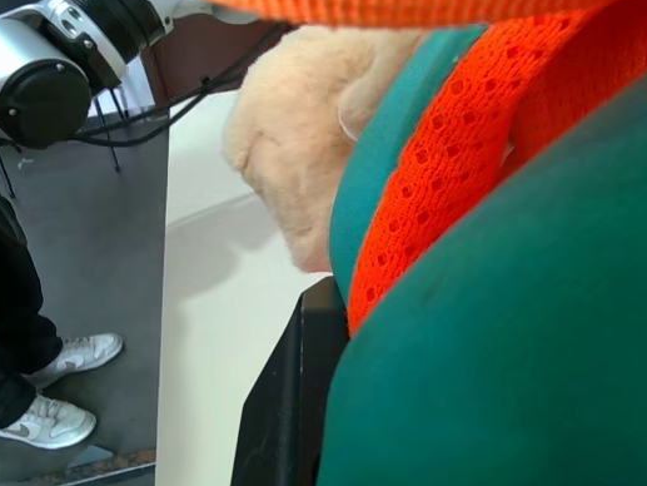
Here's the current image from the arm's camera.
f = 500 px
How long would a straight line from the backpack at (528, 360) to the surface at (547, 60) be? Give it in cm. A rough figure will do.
about 4 cm
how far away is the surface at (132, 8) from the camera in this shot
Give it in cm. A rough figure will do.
about 31 cm
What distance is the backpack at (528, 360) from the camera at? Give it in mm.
about 47 mm
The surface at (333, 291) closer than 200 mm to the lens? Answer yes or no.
yes
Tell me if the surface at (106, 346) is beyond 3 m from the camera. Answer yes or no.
no
